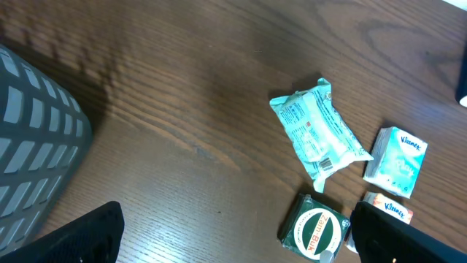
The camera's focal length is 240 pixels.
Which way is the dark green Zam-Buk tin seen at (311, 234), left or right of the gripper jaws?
right

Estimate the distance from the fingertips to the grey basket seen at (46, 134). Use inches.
approximately 6.7 inches

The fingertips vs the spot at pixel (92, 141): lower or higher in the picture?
lower

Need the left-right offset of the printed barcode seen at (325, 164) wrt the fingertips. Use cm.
10.4 centimetres right

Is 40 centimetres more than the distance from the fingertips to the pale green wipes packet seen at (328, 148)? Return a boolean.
true

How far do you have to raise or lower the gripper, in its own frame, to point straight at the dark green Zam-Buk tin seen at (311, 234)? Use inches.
5.9 inches down

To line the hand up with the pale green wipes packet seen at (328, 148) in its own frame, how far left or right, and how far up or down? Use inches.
4.2 inches right / 2.5 inches down

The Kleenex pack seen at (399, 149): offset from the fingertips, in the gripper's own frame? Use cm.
20.0 centimetres right / 7.3 centimetres down / 17.7 centimetres forward

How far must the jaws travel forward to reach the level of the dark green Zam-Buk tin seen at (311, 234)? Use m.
approximately 0.118 metres

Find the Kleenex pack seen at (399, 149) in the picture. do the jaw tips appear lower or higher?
lower

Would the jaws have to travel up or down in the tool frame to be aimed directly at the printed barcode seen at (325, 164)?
down

